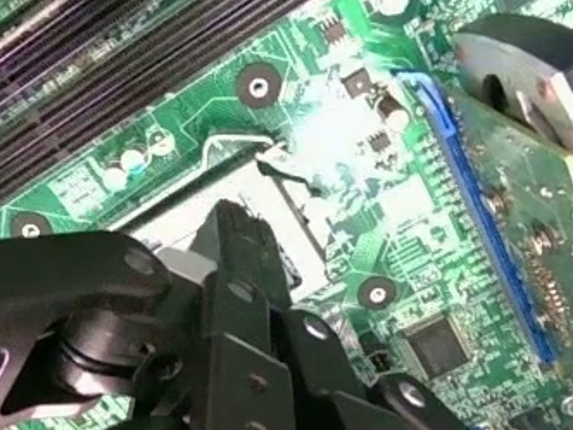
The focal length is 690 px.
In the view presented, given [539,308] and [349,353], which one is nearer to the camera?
[539,308]

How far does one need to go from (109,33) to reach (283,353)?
0.097 m

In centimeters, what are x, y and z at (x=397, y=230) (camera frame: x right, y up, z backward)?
(3.2, -0.5, -20.9)

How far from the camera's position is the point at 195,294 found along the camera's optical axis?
124 mm

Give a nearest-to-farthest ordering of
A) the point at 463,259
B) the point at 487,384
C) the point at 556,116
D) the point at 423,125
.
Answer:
the point at 556,116, the point at 423,125, the point at 463,259, the point at 487,384

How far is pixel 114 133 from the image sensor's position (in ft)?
0.599

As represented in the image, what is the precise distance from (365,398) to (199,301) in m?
0.033

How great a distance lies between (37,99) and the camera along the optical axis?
0.171 m

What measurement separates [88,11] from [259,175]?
61mm

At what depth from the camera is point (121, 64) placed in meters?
0.171

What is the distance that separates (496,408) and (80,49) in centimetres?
18.1

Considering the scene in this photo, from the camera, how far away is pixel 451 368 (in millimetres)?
231

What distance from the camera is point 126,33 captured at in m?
0.171

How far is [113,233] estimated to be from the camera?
11.5 centimetres

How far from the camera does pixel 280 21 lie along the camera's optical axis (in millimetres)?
178

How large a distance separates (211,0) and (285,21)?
20mm

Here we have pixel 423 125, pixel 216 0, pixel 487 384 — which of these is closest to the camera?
pixel 216 0

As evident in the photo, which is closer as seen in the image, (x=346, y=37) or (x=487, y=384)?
(x=346, y=37)

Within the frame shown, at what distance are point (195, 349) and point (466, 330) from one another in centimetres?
14.7

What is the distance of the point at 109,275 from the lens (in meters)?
0.105

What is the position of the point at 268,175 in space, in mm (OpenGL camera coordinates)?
(-5, 11, -191)

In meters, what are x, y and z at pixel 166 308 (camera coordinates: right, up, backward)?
(-0.021, -0.016, -0.115)
